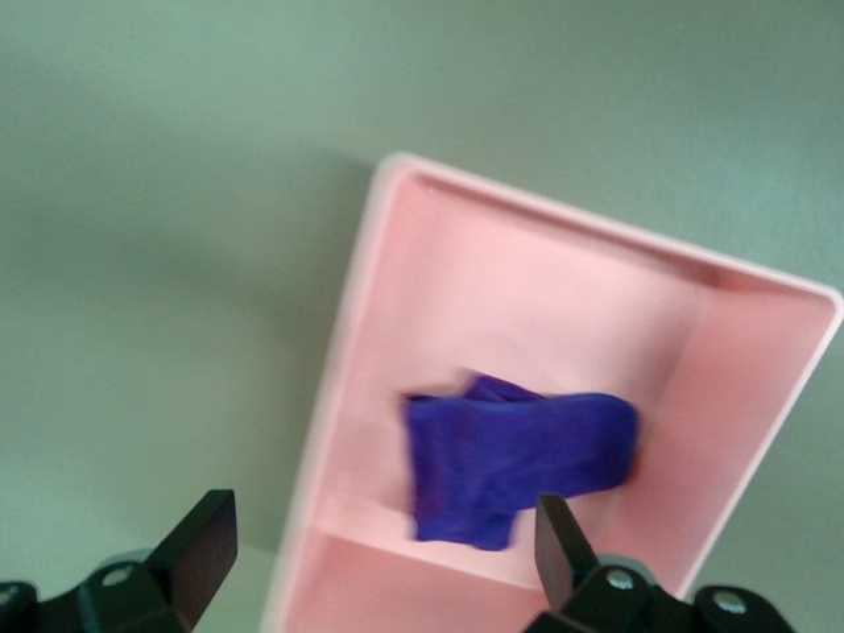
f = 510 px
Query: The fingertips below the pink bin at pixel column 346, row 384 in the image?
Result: yes
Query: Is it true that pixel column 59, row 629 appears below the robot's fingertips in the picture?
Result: yes
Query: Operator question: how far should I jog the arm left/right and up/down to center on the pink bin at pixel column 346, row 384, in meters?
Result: left by 0.033 meters, up by 0.007 meters
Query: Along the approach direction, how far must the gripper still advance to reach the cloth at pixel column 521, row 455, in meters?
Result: 0.208 meters
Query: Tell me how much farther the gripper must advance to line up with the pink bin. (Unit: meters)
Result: 0.131 meters
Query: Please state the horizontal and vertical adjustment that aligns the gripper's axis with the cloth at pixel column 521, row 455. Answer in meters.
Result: right by 0.084 meters, down by 0.067 meters
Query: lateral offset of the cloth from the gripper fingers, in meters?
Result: right by 0.084 meters
